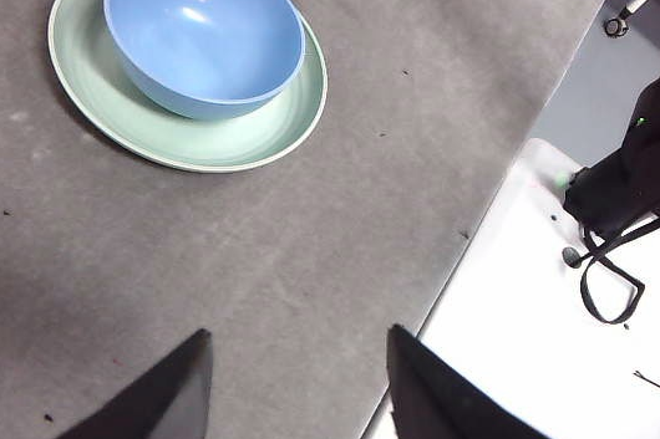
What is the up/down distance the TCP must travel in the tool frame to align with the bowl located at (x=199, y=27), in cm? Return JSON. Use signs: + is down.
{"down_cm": -4.9}
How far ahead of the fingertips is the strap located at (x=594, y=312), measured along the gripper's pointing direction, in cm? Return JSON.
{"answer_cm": 30.0}
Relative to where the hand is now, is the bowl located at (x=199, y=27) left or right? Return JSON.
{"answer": "left"}
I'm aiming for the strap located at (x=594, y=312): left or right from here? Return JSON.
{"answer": "right"}
